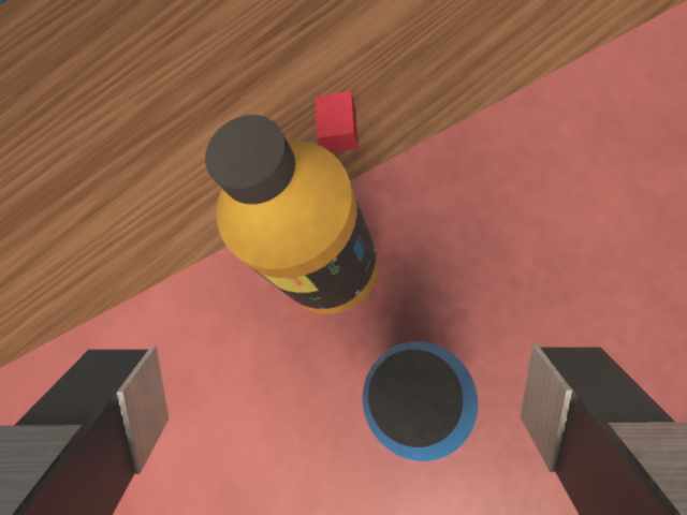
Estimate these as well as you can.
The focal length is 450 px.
[request] Depth to the bottle at [420, 401], please.
[reply] The distance from the camera to the bottle at [420, 401] is 5.6 inches.
[request] Compare the depth of pixel [505, 352] and pixel [613, 48]. Which is farther?
[reply] In terms of distance to the camera, between pixel [505, 352] and pixel [613, 48] the larger belongs to pixel [613, 48].
[request] Figure out the depth difference between pixel [189, 123] and the closer block at [336, 121]
[reply] The difference in camera distance, pixel [189, 123] minus the block at [336, 121], is 2.0 inches.
[request] Which one is farther, camera-wise: pixel [92, 156] or pixel [265, 265]?
[reply] For pixel [92, 156] versus pixel [265, 265], the deeper object is pixel [92, 156].
[request] Depth reading at pixel [656, 29]?
[reply] The distance from the camera to pixel [656, 29] is 11.6 inches.
[request] Let me check the distance from the block at [336, 121] to the bottle at [420, 401].
[reply] The direct distance between the block at [336, 121] and the bottle at [420, 401] works out to 8.3 inches.
[request] Estimate the camera's range to pixel [419, 344].
[reply] Pixel [419, 344] has a depth from the camera of 6.9 inches.
